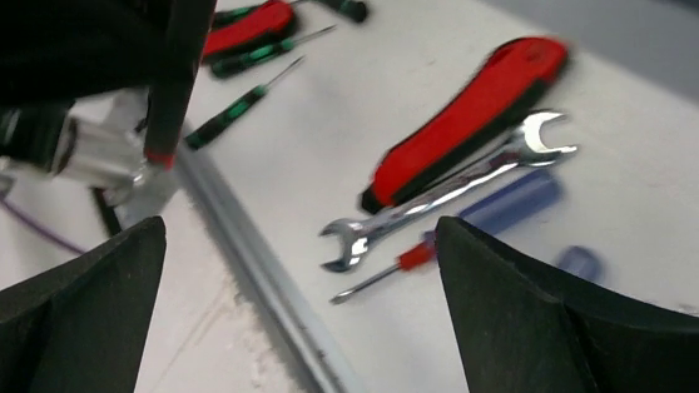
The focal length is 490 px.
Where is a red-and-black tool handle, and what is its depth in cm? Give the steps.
Location: (525, 66)
Edge pixels: (372, 212), (555, 40)
Size in the image = sqrt((555 - 372)^2 + (212 - 40)^2) = 251 px
True size: about 15.2 cm
Distance from the camera = focal length * true size / size in the image = 490 * 15.2 / 251 = 29.7 cm
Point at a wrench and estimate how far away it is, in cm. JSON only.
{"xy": [525, 148], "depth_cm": 28.0}
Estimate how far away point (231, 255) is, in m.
0.42
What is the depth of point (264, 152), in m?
0.43
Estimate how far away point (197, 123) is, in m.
0.51
